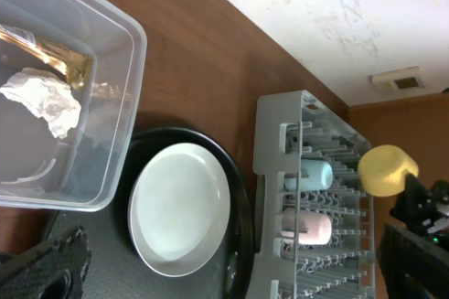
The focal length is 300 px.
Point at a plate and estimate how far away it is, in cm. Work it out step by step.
Pixel: (178, 199)
Opposite edges: (179, 144), (179, 276)
Span in the image = 276 − 144 = 132 px
True span ≈ 18.7 cm
Distance from the camera = focal length × true span / span in the image = 300 × 18.7 / 132 = 42.5 cm
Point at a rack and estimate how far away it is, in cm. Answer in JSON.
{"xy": [327, 271], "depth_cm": 71.3}
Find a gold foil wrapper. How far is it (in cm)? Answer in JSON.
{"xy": [71, 62], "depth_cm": 31.4}
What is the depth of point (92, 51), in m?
0.33
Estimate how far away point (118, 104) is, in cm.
29.0
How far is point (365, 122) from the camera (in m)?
1.07
